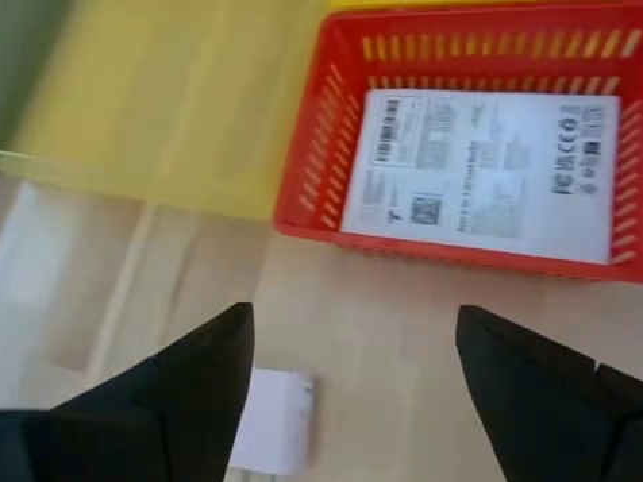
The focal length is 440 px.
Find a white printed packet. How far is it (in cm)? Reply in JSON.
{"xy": [482, 169], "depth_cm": 20.5}
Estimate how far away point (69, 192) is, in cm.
29.8
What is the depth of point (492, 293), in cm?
20.4
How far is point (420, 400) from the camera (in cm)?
19.8
